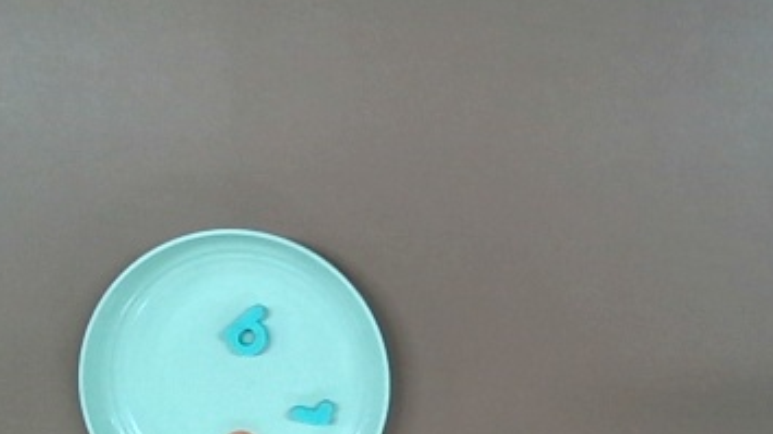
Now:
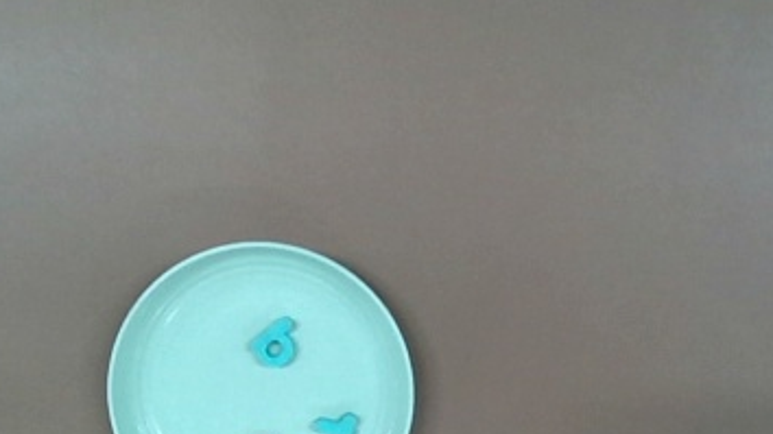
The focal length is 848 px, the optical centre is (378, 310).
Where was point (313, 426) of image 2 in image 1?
[289, 414]
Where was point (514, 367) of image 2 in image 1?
[492, 349]
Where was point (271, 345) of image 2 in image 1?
[244, 334]
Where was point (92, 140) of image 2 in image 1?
[56, 131]
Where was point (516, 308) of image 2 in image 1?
[492, 289]
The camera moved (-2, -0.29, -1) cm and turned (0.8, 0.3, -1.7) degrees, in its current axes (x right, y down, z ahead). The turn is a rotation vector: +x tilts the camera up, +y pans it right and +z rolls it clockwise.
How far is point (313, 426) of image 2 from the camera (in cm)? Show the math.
Same point in image 1: (289, 414)
Lens distortion: small
With the camera's turn undone = (289, 414) rotated by (-0.8, -0.3, 1.7) degrees = (281, 423)
Parallax in x = 281 − 313 = -32 px
Pixels from centre = 281 − 378 = -97 px
Depth = (focal length × move right − pixels from centre × move ahead) / parallax = (848 × (-2) − (-97) × (-1)) / (-32) = (-1696 − 97) / (-32) = -1793 / (-32) = 56.0 cm
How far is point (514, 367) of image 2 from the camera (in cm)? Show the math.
Same point in image 1: (492, 349)
Lens distortion: small
With the camera's turn undone = (492, 349) rotated by (-0.8, -0.3, 1.7) degrees = (486, 364)
Parallax in x = 486 − 514 = -28 px
Pixels from centre = 486 − 378 = 108 px
Depth = (focal length × move right − pixels from centre × move ahead) / parallax = (848 × (-2) − 108 × (-1)) / (-28) = (-1696 − (-108)) / (-28) = -1588 / (-28) = 56.7 cm
